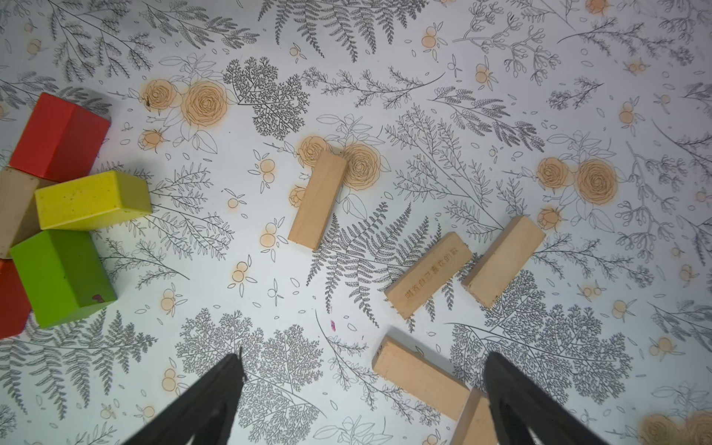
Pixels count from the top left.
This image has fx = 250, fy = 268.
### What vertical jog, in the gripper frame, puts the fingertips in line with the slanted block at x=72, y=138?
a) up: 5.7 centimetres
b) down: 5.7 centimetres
a

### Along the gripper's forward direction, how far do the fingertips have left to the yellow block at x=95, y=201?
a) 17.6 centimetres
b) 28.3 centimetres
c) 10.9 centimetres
c

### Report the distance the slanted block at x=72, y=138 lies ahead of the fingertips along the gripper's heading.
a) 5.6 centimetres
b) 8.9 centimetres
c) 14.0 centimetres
c

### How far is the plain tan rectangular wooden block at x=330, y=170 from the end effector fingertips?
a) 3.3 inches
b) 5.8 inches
b

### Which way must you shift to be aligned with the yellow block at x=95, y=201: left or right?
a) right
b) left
b

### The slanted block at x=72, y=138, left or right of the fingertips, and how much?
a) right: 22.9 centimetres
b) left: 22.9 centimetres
b

